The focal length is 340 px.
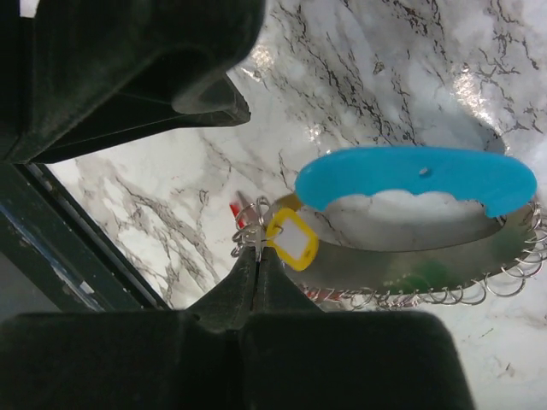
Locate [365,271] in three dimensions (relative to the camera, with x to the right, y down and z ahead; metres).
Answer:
(0.065, 0.047, 0.243)

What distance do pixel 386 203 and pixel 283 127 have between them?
0.271ft

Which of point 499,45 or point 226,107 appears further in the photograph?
point 499,45

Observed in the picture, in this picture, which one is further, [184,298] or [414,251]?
[184,298]

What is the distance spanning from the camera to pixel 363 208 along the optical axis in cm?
22.4

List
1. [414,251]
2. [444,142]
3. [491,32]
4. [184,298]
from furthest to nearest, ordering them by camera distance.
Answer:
[184,298] → [414,251] → [444,142] → [491,32]

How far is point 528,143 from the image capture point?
17.7 cm

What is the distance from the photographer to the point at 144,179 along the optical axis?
0.882 feet

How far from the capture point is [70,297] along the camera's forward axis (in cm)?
38.4

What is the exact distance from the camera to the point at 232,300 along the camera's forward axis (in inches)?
3.35

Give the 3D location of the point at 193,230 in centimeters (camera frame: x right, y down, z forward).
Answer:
(-6.8, 1.9, 27.9)

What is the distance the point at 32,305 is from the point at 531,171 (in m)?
0.53

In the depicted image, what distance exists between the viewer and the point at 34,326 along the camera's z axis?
3.3 cm

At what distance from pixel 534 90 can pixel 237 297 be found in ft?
0.59

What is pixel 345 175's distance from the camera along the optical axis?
0.612ft

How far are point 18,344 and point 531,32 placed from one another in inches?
8.33

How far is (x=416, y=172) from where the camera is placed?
7.11 inches
